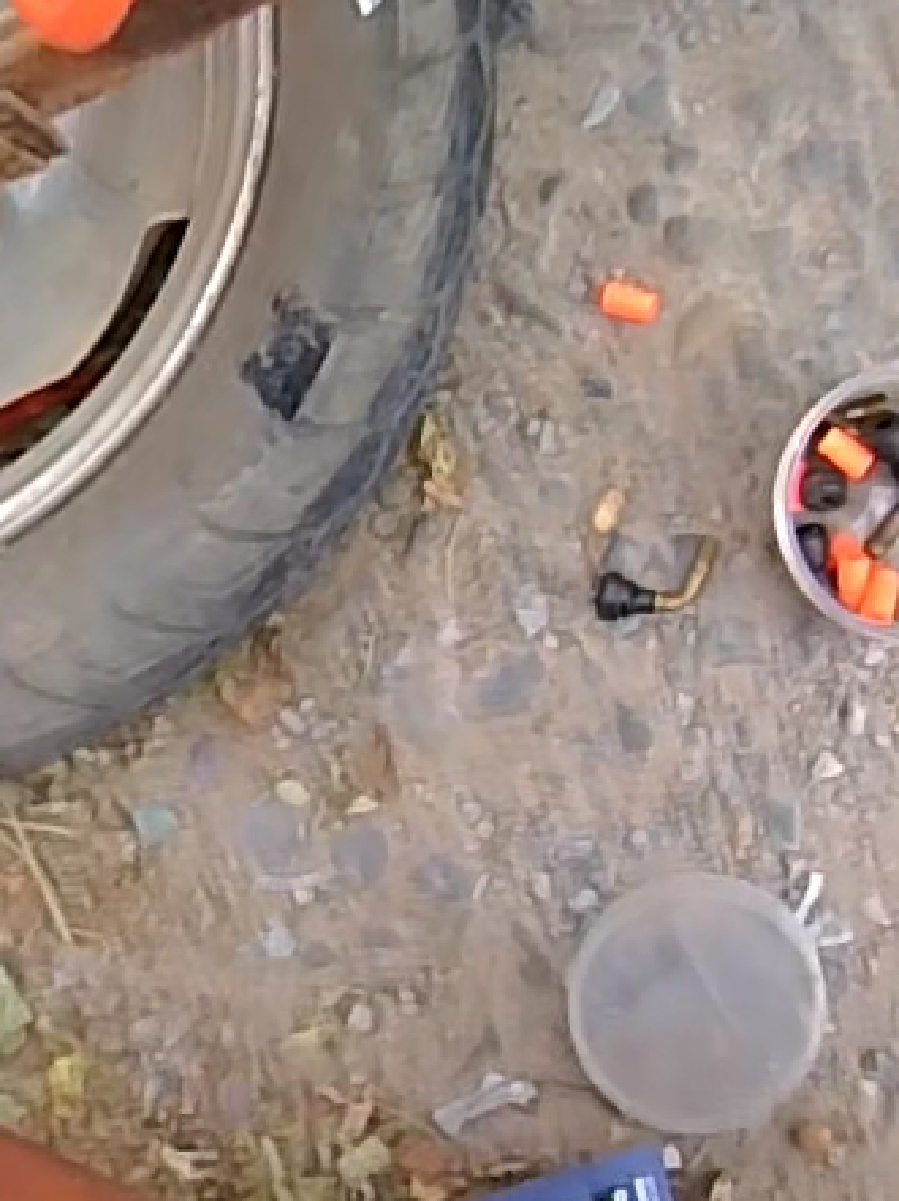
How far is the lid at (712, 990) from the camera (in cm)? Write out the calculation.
Edges: (696, 872), (696, 1140)
Real size ≈ 8.6 cm
Size in the image = 1140 - 872 = 268 px
Focal length ≈ 1520 px
Depth = focal length * real size / size in the image = 1520 * 8.6 / 268 = 48.8 cm
